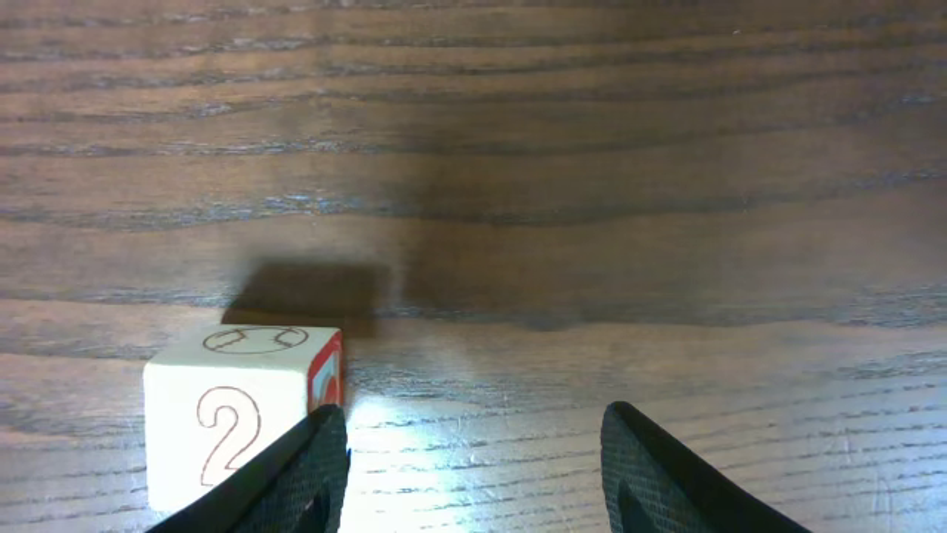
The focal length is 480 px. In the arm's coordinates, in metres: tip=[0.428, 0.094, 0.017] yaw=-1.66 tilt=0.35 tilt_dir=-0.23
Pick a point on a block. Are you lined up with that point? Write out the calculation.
Block: at (238, 382)
Going straight down, the gripper lands at: (463, 393)
Error right in the picture ~ -0.044 m
Error up in the picture ~ 0.011 m
Picture right, in the arm's axes = (cos(yaw), sin(yaw)) = (cos(-1.66), sin(-1.66)) = (-0.089, -0.996)
Picture up, in the arm's axes = (-sin(yaw), cos(yaw)) = (0.996, -0.089)
Move = error right * picture right + error up * picture up = -0.044 * (-0.089, -0.996) + 0.011 * (0.996, -0.089) = (0.015, 0.043) m
New position = tip + move = (0.428, 0.094) + (0.015, 0.043) = (0.443, 0.137) m
Length of the move = sqrt(0.015**2 + 0.043**2) = 0.046 m
Lined up (within 0.02 m)? 0.046 >= 0.02, so no
